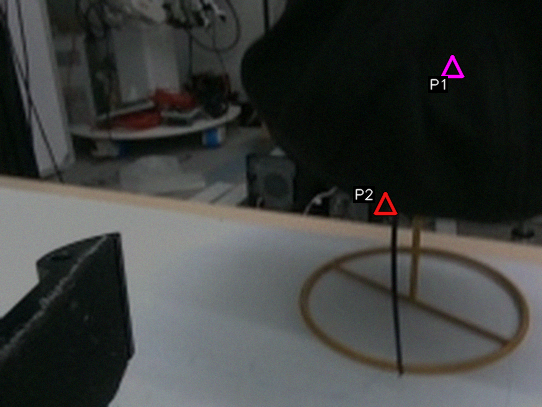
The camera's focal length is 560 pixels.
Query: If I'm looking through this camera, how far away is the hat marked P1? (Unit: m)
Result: The hat marked P1 appears at a camera distance of 0.246 m.
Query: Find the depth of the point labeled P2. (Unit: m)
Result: The z-distance from the camera to the point labeled P2 is 0.256 m.
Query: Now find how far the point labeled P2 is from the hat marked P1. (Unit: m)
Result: Straight-line distance, the hat marked P1 to the point labeled P2: 0.067 m.
